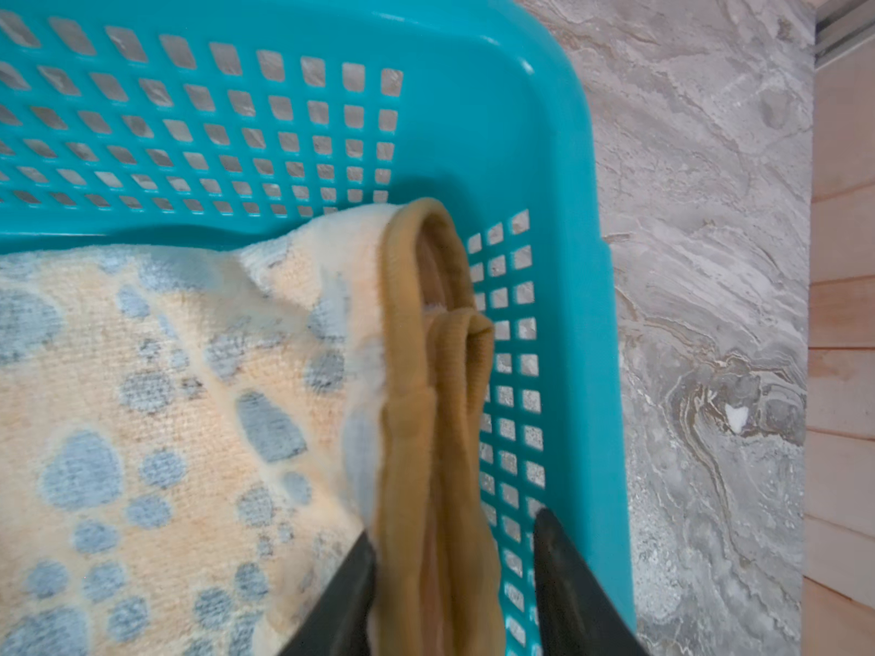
Operator: Is the paw-print towel at column 215, row 411 past the 0.06 m mark from the gripper's fingertips when measured in a straight line? Answer yes or no.
Robot: Yes
Operator: If the gripper wants to line up with the teal basket at column 160, row 121, which way should it move laterally?
Robot: Left
Operator: If the robot picked up the teal basket at column 160, row 121, which way would it have to carry it in the image to reach the paw-print towel at column 215, row 411, down or up?
Robot: Down
